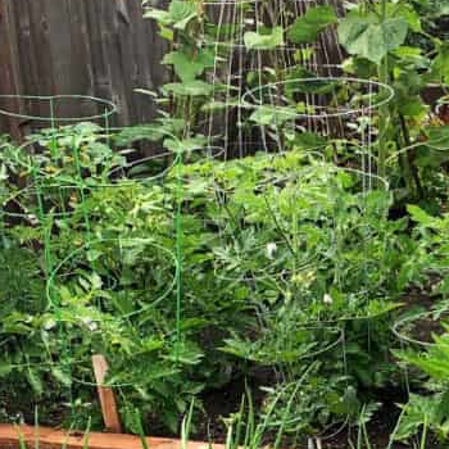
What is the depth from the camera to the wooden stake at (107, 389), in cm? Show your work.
Opposite edges: (97, 353), (114, 434)
Actual size across the line of sight ~ 18.3 cm
Apparent size = sqrt((114 - 97)**2 + (434 - 353)**2) = 83 px
Focal length ~ 1170 px
Distance from the camera = focal length * actual size / apparent size = 1170 * 18.3 / 83 = 258.0 cm
